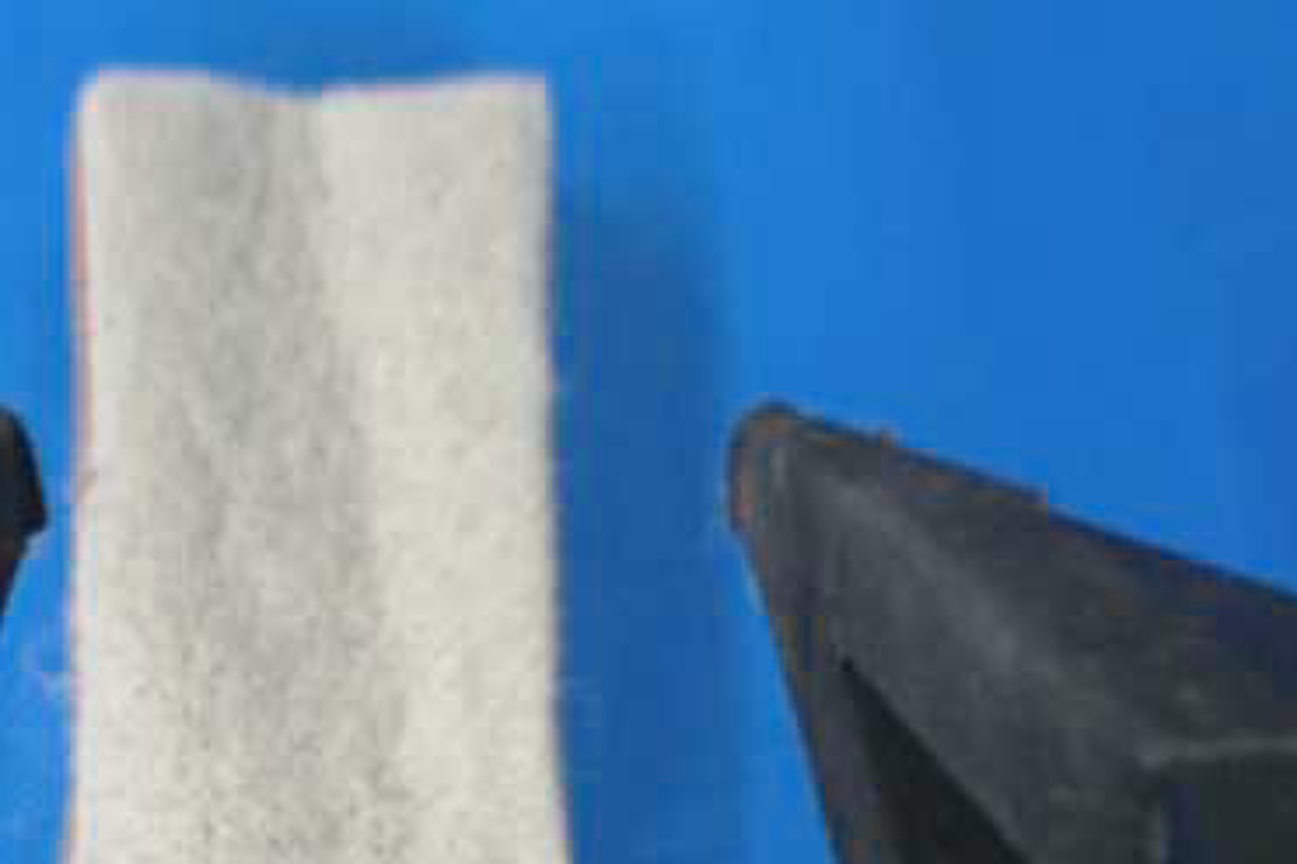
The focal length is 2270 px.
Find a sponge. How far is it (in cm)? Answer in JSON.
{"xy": [312, 858], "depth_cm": 23.9}
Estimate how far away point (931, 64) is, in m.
0.299
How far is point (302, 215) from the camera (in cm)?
26.2
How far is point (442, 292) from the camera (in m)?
0.260
